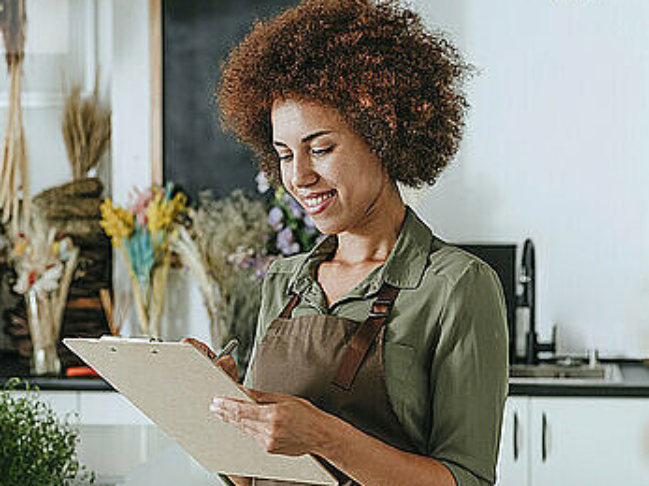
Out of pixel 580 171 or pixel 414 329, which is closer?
pixel 414 329

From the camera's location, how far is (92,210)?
4726 millimetres

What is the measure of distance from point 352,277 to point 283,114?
0.26 m

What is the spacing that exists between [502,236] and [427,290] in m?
2.86

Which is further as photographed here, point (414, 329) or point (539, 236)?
point (539, 236)

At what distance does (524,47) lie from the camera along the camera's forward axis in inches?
183

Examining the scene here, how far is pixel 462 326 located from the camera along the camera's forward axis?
1780mm

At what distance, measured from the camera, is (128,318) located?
4647mm

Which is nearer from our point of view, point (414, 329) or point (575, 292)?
point (414, 329)

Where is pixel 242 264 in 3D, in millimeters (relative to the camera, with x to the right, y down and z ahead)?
(-276, 72, 4381)

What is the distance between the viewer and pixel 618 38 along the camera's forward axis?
4.60 metres

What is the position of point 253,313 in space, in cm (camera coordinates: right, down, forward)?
(-24, 23, 434)

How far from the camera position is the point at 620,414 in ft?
12.9

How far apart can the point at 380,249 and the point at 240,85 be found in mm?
359

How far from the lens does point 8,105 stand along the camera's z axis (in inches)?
192

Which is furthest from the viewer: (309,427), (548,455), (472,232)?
(472,232)

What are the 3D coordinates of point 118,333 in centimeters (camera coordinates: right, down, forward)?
(-73, 32, 462)

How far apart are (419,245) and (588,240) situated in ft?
9.29

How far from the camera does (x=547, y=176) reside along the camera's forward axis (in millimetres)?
4643

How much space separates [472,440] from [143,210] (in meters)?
2.93

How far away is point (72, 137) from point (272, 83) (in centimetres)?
301

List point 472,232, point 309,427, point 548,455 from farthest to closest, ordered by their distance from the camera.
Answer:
point 472,232, point 548,455, point 309,427

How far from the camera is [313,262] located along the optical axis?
2011 mm
